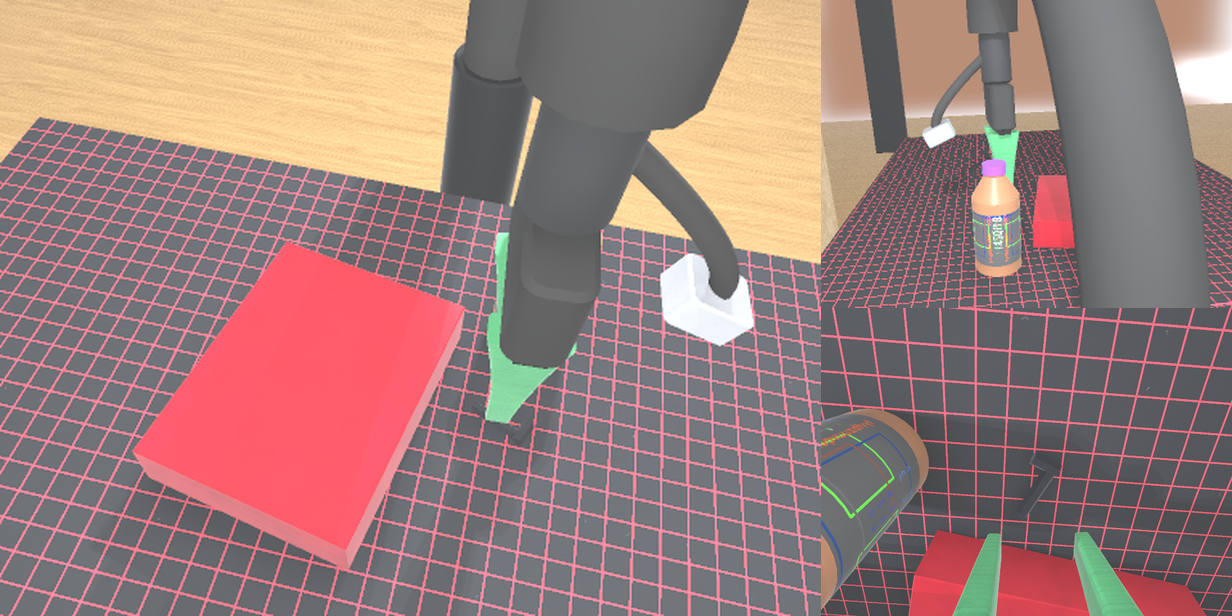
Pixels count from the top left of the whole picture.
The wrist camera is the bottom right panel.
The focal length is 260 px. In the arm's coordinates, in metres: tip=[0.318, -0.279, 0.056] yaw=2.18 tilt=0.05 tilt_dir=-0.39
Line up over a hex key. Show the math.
Hex key: at (1039, 483)
Going straight down, the gripper lands at: (1036, 500)
Offset right in the image ≈ 0.002 m
Offset up in the image ≈ 0.013 m
Image right, in the arm's axes = (cos(yaw), sin(yaw)) = (cos(2.18), sin(2.18)) = (-0.572, 0.820)
Image up, in the arm's axes = (-sin(yaw), cos(yaw)) = (-0.820, -0.572)
Move = offset right * image right + offset up * image up = 0.002 * (-0.572, 0.820) + 0.013 * (-0.820, -0.572) = (-0.012, -0.006) m
New position = tip + move = (0.318, -0.279) + (-0.012, -0.006) = (0.306, -0.285) m
Length of the move = sqrt((-0.012)^2 + (-0.006)^2) = 0.013 m
Lined up to begin with (within 0.02 m)? 0.013 < 0.02, so yes
